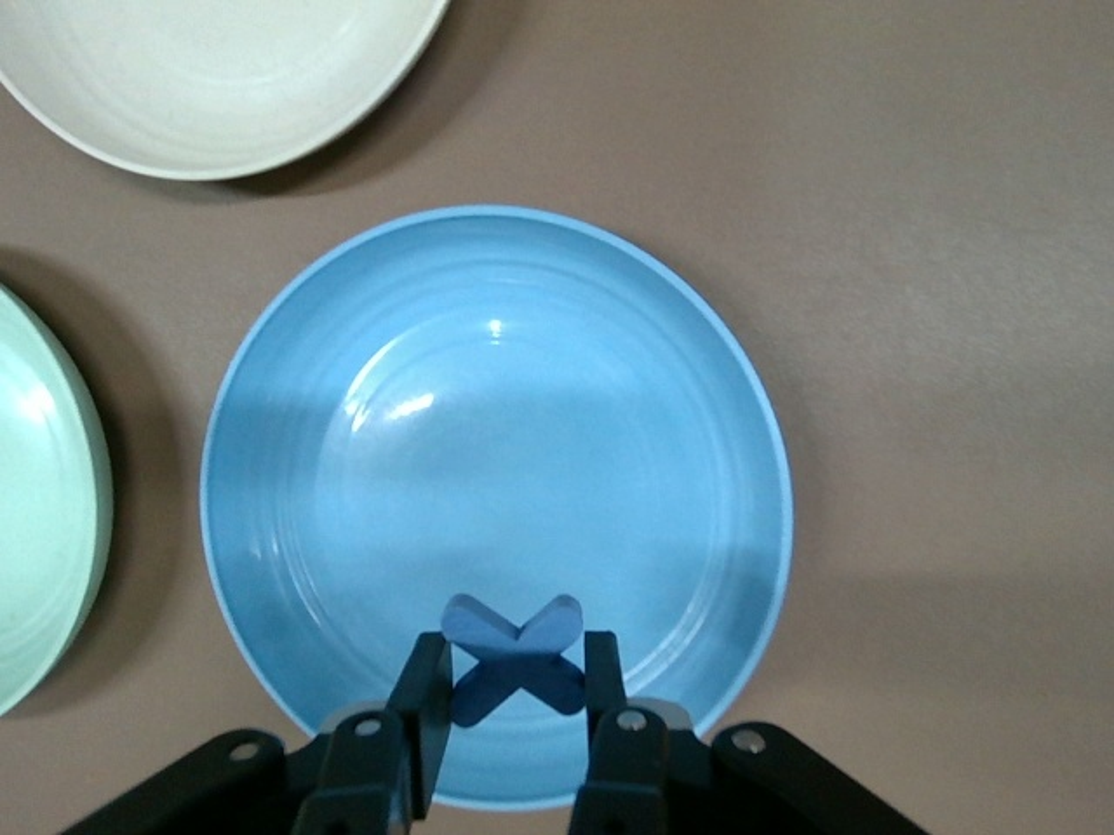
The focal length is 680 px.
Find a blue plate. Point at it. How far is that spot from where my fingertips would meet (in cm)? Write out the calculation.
Where the fingertips would meet: pixel (516, 665), depth ≈ 16.4 cm
Blue plate: pixel (498, 348), depth ≈ 23.9 cm
Forward = object depth − fingertip depth = 23.9 − 16.4 = 7.5 cm
Right of the fingertips ≈ -1.1 cm
Down from the fingertips ≈ -8.5 cm
Straight-line distance = √(forward² + right² + down²) = √(7.5² + (-1.1)² + (-8.5)²) = 11.4 cm
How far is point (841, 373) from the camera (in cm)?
22.7
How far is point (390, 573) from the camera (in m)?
0.251
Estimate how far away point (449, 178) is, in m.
0.245
